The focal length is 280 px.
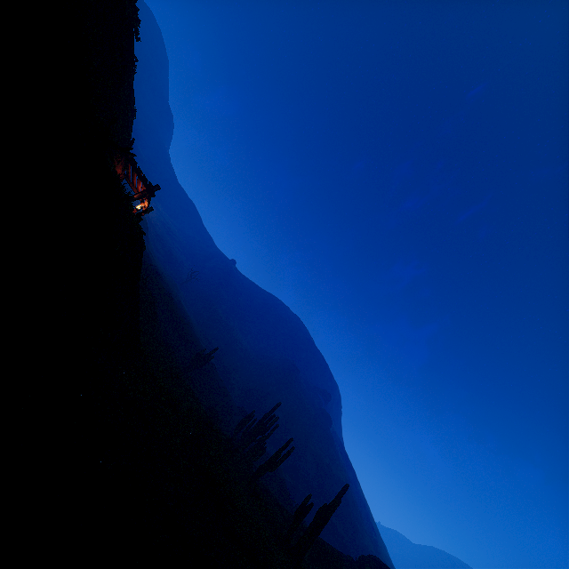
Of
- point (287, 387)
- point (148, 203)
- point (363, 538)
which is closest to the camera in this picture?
point (148, 203)

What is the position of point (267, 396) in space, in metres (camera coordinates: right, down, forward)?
(-3.68, 23.72, 60.47)

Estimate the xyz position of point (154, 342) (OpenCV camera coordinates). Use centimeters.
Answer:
(-1041, 465, 2273)

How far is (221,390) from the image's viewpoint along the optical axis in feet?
131

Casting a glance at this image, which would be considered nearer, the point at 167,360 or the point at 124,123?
the point at 124,123

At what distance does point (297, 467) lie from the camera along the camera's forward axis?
50.1 m

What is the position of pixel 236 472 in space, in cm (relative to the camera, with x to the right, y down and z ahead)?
(-262, 1036, 1568)

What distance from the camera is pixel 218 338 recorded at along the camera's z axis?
6469 cm

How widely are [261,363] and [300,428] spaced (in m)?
18.6

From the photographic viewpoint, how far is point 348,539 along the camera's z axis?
148 feet

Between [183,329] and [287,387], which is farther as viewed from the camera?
[287,387]

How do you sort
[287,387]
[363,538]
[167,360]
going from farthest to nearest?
1. [287,387]
2. [363,538]
3. [167,360]

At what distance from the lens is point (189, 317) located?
57.3 metres

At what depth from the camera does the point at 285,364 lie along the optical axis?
7769cm

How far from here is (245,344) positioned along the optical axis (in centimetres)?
7625

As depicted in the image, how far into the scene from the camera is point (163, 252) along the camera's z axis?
75250 mm

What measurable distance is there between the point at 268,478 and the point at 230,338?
39.1 m

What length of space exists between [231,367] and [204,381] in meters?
23.8

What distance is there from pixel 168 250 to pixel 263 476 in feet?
212

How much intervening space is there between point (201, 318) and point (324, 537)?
45624 millimetres

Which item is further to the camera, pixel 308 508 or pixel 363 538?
pixel 363 538

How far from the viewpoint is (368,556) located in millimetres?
22453

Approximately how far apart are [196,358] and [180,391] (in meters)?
14.0
